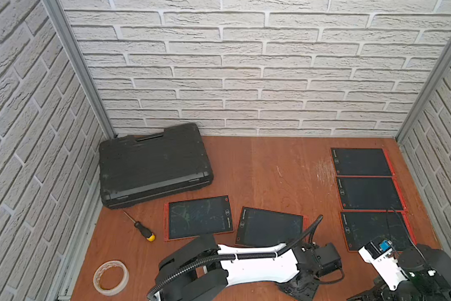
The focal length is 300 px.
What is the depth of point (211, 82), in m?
1.084
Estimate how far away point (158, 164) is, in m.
1.060
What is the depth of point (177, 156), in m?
1.077
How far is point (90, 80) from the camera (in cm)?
104.0
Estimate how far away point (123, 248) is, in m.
0.936
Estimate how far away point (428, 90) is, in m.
1.059
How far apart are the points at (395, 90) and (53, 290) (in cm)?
130.4
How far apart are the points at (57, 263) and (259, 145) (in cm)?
78.9
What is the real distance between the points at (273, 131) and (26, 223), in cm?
88.9
